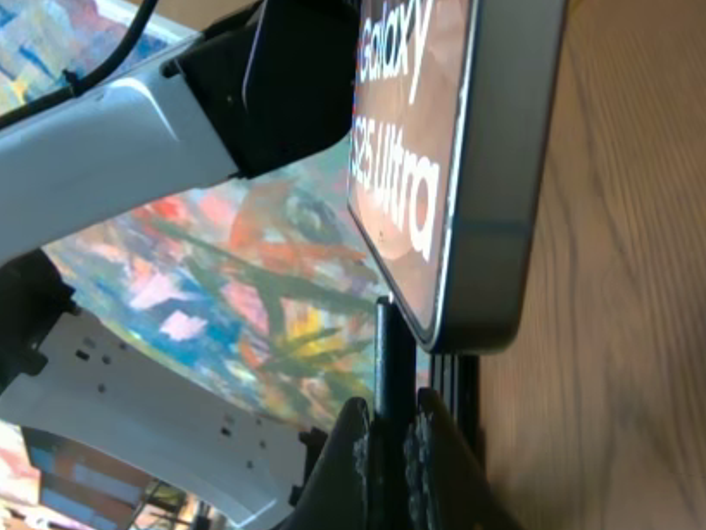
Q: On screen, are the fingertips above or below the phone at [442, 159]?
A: below
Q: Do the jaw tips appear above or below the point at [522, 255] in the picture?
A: below
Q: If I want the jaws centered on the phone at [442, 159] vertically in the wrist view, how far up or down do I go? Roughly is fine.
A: up by 5 centimeters
